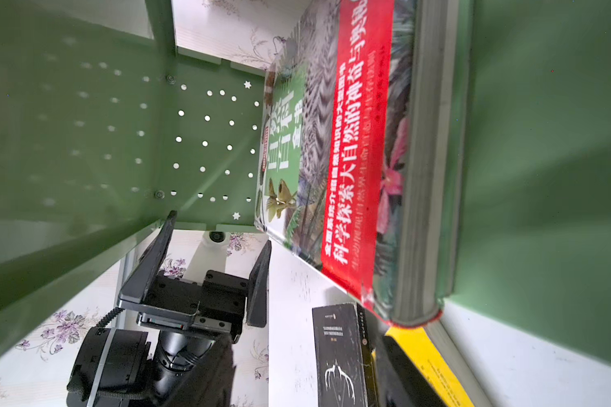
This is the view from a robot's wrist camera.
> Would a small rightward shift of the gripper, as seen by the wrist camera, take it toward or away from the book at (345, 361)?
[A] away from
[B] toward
[B] toward
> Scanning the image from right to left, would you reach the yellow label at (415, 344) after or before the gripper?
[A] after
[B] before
[B] before
